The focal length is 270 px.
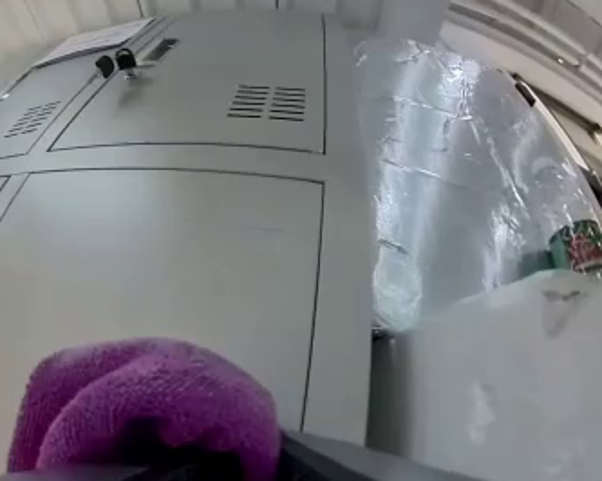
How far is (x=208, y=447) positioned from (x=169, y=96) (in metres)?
0.30

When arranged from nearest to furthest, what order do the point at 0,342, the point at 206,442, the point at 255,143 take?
the point at 206,442
the point at 0,342
the point at 255,143

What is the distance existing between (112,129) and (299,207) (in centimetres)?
19.2

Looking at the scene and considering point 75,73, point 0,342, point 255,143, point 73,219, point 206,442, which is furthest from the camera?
point 75,73

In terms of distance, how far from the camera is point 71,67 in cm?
30.7

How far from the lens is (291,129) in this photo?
22.5 cm

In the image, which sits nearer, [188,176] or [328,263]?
[328,263]

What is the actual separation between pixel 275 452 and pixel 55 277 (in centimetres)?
16.6

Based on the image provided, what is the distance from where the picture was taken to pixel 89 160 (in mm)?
190

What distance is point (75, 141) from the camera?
8.00 inches

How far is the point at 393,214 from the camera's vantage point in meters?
0.26

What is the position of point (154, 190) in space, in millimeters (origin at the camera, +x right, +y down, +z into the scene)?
(-100, -38, 175)

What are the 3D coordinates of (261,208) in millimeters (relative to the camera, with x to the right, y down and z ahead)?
(-25, -20, 174)

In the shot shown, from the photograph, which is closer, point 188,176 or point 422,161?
point 188,176

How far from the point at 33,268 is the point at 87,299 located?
0.190 ft

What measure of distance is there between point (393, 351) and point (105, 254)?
201 millimetres

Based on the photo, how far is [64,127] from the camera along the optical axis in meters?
0.22

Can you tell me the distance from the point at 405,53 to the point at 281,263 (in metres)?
0.58

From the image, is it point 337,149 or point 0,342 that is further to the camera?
point 337,149

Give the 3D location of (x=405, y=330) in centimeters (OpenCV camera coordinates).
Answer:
(7.4, 6.0, 18.1)

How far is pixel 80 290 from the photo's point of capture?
128 mm

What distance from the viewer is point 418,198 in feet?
0.91

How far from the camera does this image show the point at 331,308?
0.14 meters
